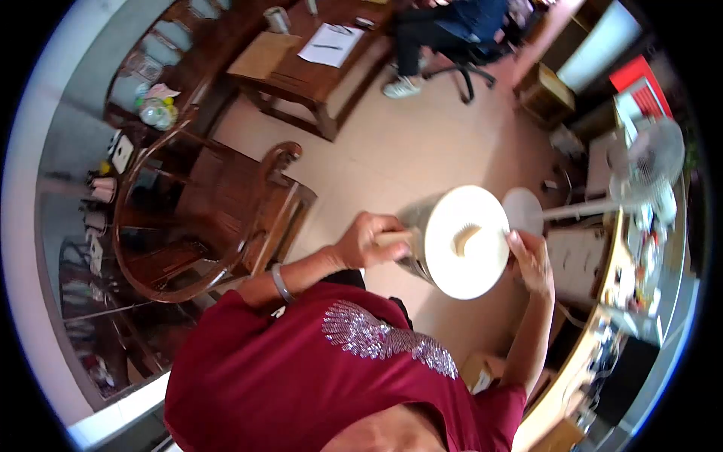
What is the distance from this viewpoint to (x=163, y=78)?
3.361 ft

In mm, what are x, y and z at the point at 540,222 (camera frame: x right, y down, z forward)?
(1283, 12, 1205)

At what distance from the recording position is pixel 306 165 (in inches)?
51.73

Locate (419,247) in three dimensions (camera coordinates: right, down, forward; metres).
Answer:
(0.086, 0.035, 0.293)

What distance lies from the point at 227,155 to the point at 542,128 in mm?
2095

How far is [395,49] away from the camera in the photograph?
1.12 meters

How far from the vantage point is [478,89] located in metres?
1.26

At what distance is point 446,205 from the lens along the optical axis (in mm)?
274

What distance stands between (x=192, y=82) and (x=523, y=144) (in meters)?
2.41

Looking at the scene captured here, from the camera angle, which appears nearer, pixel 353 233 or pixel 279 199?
pixel 353 233

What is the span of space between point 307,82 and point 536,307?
3.651 ft

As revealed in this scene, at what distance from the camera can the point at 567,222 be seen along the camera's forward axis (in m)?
1.06

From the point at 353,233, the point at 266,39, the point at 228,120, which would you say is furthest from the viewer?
the point at 228,120

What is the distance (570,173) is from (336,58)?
1.77m

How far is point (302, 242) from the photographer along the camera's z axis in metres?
1.27

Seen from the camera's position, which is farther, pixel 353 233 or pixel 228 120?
pixel 228 120

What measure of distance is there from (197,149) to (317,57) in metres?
0.77

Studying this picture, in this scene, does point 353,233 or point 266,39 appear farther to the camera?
point 266,39

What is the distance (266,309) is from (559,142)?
2054 millimetres

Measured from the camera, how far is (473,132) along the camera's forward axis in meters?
1.30

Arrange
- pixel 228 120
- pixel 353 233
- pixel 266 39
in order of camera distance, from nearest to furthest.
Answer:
pixel 353 233, pixel 266 39, pixel 228 120

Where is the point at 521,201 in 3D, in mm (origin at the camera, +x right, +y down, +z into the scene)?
(1131, -127, 1258)

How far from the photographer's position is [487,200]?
0.29m
